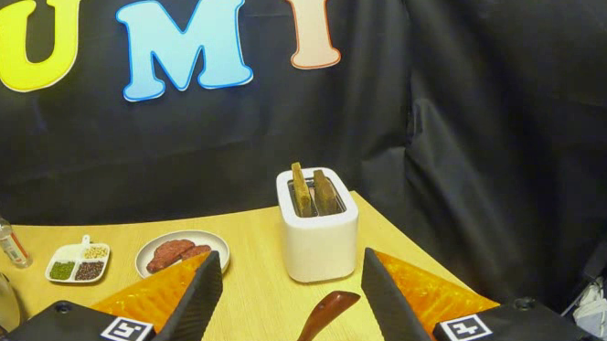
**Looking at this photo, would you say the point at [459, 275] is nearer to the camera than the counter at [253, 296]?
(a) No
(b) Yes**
a

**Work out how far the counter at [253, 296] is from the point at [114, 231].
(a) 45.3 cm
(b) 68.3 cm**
a

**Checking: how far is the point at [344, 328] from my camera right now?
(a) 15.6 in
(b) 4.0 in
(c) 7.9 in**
a

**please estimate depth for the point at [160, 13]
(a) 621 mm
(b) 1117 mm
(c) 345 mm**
a

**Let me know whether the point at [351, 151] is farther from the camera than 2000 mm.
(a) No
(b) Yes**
a

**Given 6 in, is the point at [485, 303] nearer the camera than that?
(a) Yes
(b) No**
a

